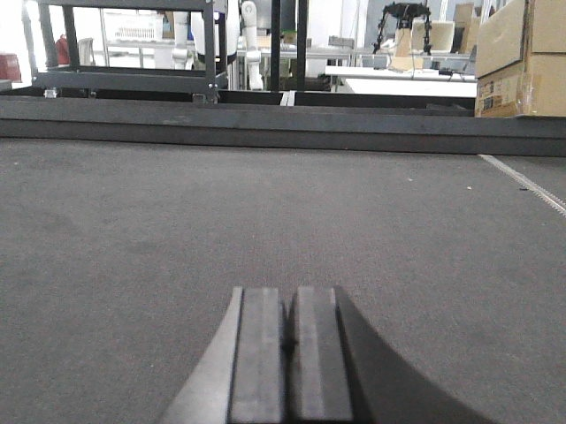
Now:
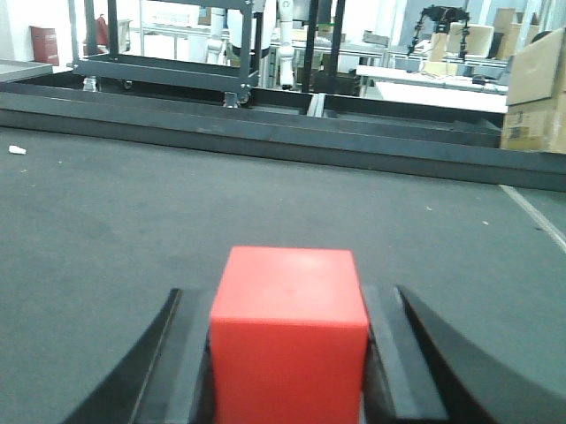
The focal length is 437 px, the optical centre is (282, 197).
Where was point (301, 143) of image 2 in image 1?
[273, 128]
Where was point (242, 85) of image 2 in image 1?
[210, 85]
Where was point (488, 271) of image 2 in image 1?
[478, 231]
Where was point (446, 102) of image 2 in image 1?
[416, 91]
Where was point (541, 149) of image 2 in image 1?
[516, 114]
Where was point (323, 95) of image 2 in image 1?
[293, 93]
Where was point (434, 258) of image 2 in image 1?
[421, 223]
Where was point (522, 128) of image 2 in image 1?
[494, 97]
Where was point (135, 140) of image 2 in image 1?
[98, 139]
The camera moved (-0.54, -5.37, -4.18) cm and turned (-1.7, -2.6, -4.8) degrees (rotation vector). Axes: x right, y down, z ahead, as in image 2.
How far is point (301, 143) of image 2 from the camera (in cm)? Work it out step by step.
Match in image 1: (273, 128)
Lens distortion: small
Corrected for the turn = (273, 128) rotated by (1.7, 2.6, 4.8) degrees = (299, 115)
Parallax in y = 115 - 143 = -28 px
Pixels from centre = 115 - 197 = -82 px
Depth = (focal length · move down - pixels from centre · move ahead) / parallax = (437 · (-5.37) - (-82) · (-4.18)) / (-28) = (-2346.69 - 342.76) / (-28) = -2689.45 / (-28) = 96.1 cm
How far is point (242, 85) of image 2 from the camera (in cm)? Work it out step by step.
Match in image 1: (210, 85)
Lens distortion: small
Corrected for the turn = (210, 85) rotated by (1.7, 2.6, 4.8) degrees = (240, 67)
Parallax in y = 67 - 85 = -18 px
Pixels from centre = 67 - 197 = -130 px
Depth = (focal length · move down - pixels from centre · move ahead) / parallax = (437 · (-5.37) - (-130) · (-4.18)) / (-18) = (-2346.69 - 543.4) / (-18) = -2890.09 / (-18) = 160.6 cm
